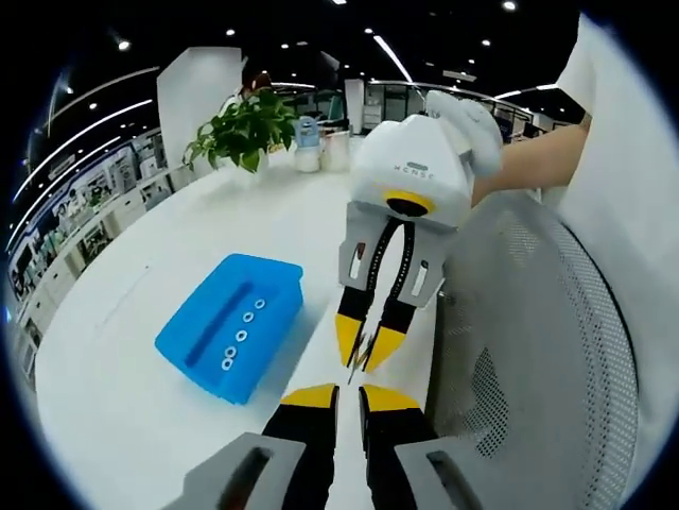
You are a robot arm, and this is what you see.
[request] Is the spot at pixel [325, 351] farther from the camera than the spot at pixel [176, 187], or is it the other way around?
[reply] The spot at pixel [176, 187], it's more distant.
[request] Is it the case that the spot at pixel [276, 383] is closer to the camera than the spot at pixel [319, 299]?
[reply] yes
[request] How far does the camera sit from the spot at pixel [495, 134]?
[reply] 7.7cm from the camera.
